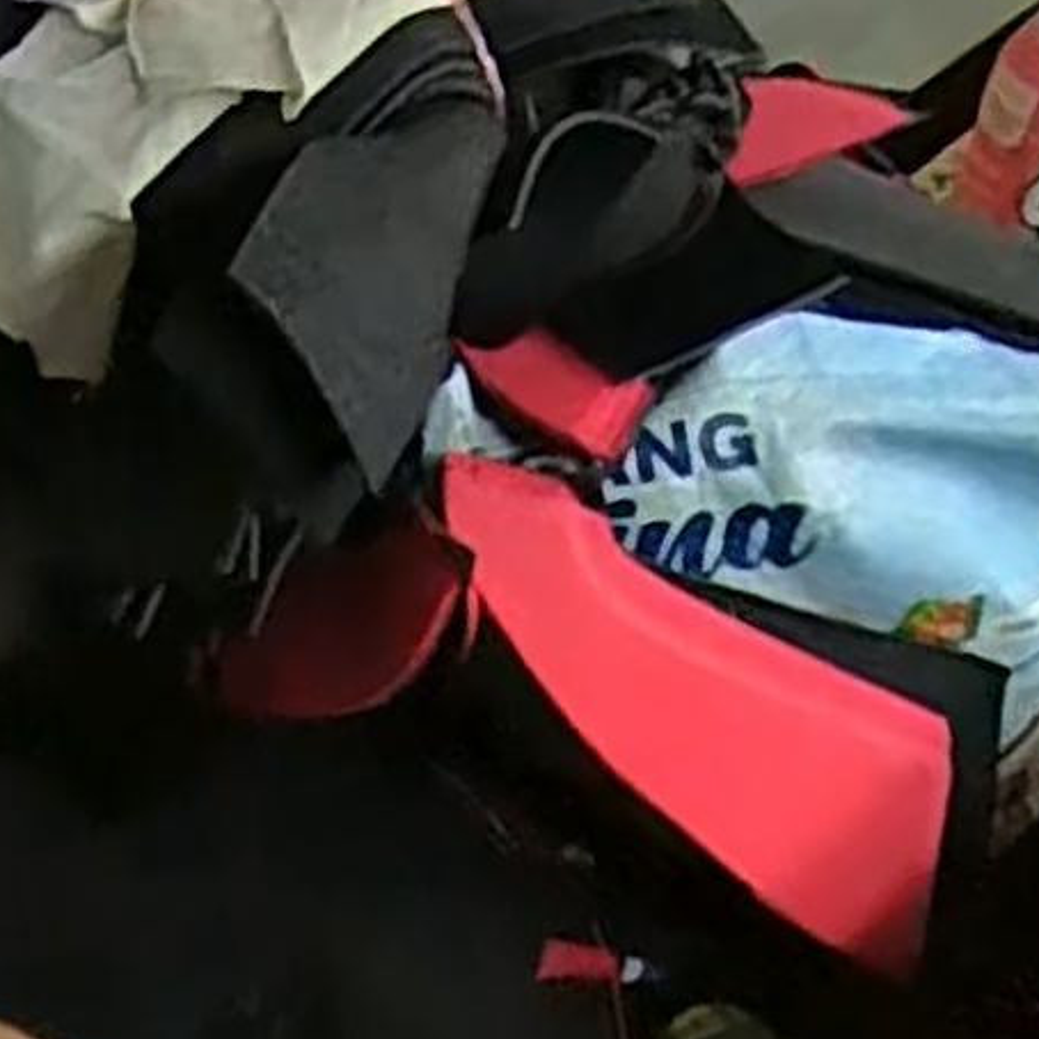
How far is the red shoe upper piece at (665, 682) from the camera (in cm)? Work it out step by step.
Edges: (442, 519), (943, 826)
Actual size ≈ 16.1 cm
Apparent size = sqrt((943 - 442)^2 + (826 - 519)^2) = 588 px
Focal length ≈ 1720 px
Distance = focal length * actual size / apparent size = 1720 * 16.1 / 588 = 47.1 cm
